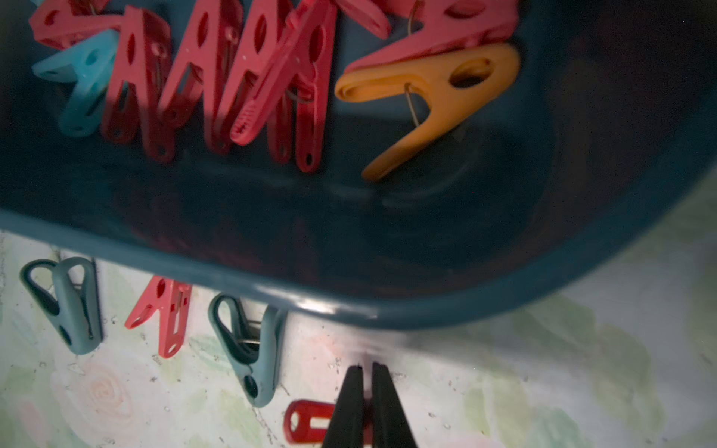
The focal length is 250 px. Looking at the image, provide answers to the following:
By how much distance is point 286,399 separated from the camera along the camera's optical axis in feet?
0.447

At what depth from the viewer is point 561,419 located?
104 mm

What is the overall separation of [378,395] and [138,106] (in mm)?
140

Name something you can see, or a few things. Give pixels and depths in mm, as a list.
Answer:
- red clothespin (306, 421): 135 mm
- single orange clothespin (426, 96): 85 mm

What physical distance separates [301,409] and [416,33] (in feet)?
0.544

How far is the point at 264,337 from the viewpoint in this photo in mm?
115

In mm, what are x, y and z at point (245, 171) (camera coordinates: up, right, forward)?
(25, -51, 111)

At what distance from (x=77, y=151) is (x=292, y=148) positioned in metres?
0.105

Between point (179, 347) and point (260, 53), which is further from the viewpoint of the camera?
point (179, 347)

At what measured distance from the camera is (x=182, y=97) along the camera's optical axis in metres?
0.108

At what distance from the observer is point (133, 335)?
156mm

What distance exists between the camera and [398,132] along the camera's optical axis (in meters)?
0.095

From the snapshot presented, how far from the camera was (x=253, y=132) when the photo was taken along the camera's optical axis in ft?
0.277

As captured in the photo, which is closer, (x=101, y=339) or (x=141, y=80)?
(x=141, y=80)

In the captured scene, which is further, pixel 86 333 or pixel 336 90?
pixel 86 333

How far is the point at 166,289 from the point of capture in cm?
12.6

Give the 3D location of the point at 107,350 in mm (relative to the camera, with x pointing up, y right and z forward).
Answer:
(-72, -167, 164)

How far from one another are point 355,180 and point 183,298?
0.365ft
